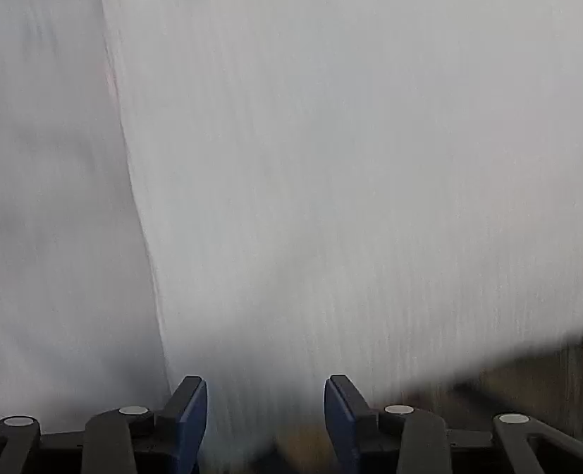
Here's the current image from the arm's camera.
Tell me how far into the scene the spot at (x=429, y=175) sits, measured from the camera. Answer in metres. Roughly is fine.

0.25 meters

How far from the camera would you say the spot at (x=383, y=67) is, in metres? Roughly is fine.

0.24 meters

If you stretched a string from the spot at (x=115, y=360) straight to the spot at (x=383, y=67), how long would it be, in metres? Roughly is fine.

0.18 meters

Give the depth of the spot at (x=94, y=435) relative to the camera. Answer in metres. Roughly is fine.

0.09 meters

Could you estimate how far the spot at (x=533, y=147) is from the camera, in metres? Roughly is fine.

0.27 meters

